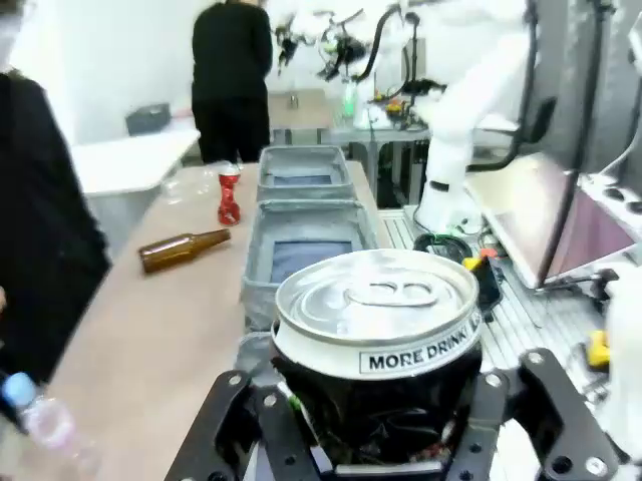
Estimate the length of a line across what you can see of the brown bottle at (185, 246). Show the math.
True span ≈ 5.7 cm
Opposite edges: (181, 234), (190, 261)
Apparent span = √((190 − 181)² + (261 − 234)²) = 28 px
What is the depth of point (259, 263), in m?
0.652
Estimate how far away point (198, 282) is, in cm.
64.4
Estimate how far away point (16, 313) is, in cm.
52.8
